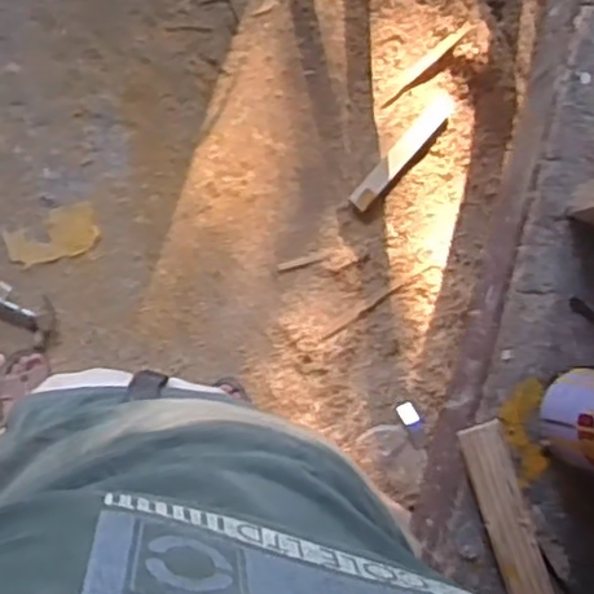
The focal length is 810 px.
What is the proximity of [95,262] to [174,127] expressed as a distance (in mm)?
308

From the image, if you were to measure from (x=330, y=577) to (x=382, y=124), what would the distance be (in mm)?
1480

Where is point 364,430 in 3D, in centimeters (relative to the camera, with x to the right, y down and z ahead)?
(13.9, 27.6, 166.7)

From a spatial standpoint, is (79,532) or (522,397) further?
(522,397)

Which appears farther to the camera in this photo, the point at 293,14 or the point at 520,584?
the point at 293,14

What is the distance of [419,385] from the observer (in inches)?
67.46

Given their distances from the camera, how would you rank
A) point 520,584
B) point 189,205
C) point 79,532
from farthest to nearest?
point 189,205
point 520,584
point 79,532

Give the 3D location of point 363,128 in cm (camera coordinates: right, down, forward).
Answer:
(13.8, -35.0, 170.5)

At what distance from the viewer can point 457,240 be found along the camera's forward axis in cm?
172.3

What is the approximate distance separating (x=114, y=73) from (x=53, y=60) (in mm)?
117

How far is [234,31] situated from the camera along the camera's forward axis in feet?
5.50

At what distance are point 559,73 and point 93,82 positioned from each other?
3.249 ft

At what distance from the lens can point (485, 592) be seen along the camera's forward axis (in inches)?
33.97

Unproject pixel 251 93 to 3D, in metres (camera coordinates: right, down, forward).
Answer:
(-0.092, -0.412, 1.668)

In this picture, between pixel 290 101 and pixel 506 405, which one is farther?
pixel 290 101

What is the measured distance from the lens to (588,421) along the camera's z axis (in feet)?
2.63

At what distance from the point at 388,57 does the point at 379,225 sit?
366 mm

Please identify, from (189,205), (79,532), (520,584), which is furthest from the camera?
(189,205)

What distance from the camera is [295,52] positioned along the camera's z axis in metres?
1.70

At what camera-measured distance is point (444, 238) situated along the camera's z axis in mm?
1720

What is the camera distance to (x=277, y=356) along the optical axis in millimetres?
1653

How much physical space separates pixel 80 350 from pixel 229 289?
31.7 cm

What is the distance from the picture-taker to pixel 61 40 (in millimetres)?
1609
